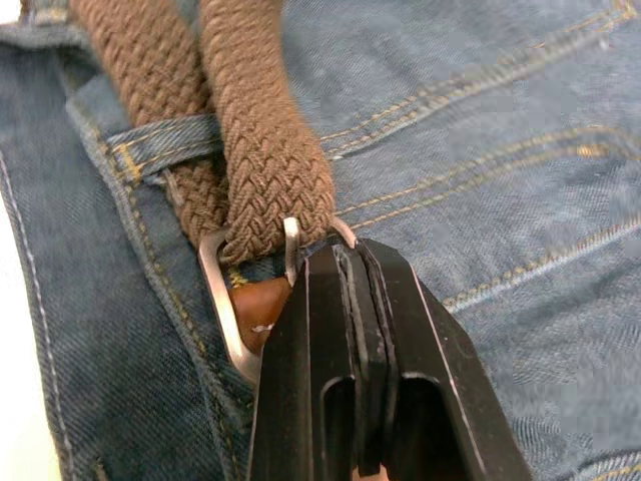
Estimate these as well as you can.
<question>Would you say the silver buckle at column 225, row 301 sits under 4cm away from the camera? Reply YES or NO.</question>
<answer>NO</answer>
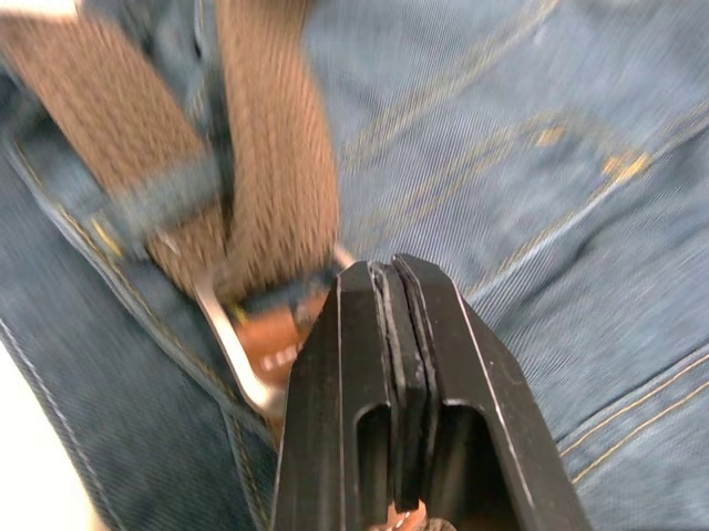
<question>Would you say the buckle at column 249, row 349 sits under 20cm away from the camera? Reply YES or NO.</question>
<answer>YES</answer>
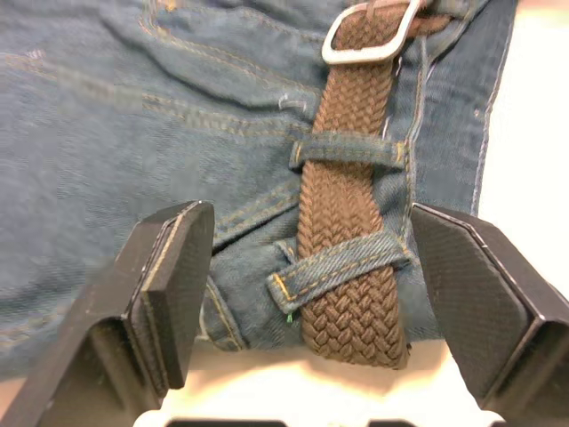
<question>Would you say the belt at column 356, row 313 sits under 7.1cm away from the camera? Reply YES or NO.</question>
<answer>NO</answer>
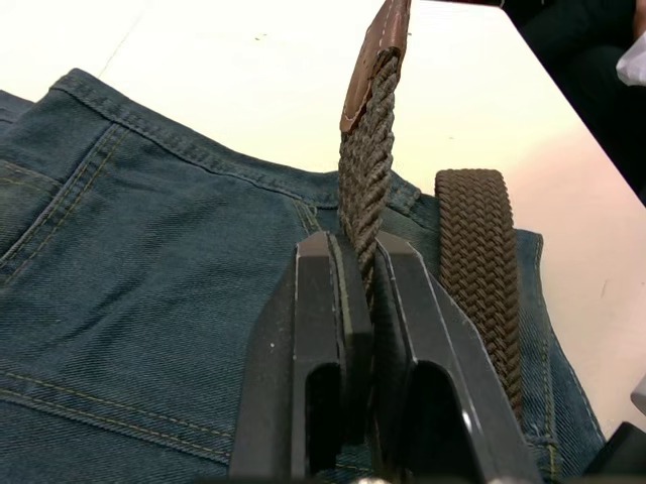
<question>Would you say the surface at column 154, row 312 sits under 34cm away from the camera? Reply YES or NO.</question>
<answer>YES</answer>
